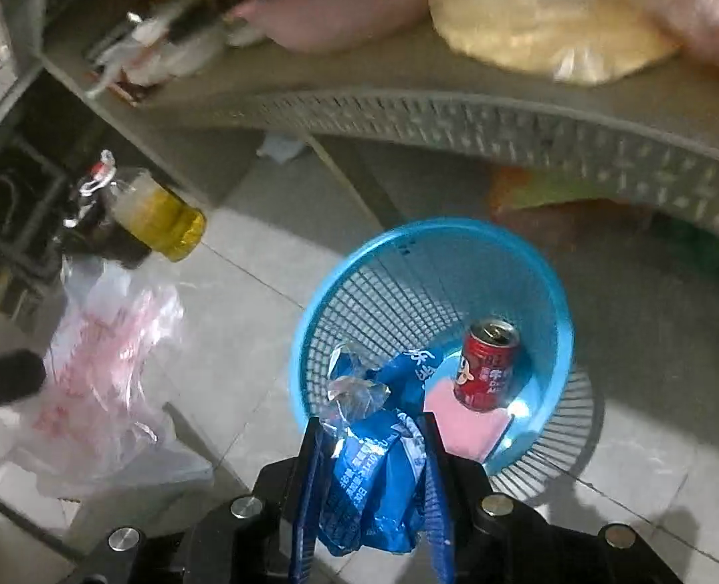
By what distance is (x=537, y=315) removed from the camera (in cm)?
35.2

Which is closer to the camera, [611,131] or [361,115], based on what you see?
[611,131]

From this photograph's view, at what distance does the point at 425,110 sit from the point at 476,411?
329 mm

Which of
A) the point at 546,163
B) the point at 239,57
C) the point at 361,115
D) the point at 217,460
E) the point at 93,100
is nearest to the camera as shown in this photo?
the point at 546,163

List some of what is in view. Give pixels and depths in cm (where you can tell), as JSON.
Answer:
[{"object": "crumpled blue wrapper", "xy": [372, 483], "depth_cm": 9.6}, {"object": "red drink can", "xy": [489, 364], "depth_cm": 40.9}, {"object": "blue mesh wastebasket", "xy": [435, 338]}]

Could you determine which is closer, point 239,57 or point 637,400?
point 637,400

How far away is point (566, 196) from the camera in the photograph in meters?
0.425

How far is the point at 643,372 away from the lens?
15.43 inches

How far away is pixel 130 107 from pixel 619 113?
38.14 inches

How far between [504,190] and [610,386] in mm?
265

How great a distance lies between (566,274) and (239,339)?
0.577 meters

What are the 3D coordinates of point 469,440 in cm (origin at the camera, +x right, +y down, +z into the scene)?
(12.5, 16.6, 43.4)

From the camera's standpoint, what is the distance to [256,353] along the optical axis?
2.351ft

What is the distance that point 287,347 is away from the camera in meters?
0.687

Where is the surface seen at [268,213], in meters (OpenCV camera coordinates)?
(-0.208, -0.182, 0.922)

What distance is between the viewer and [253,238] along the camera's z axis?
35.50 inches

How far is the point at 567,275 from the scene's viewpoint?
0.496 m

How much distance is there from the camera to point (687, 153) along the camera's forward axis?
145 mm
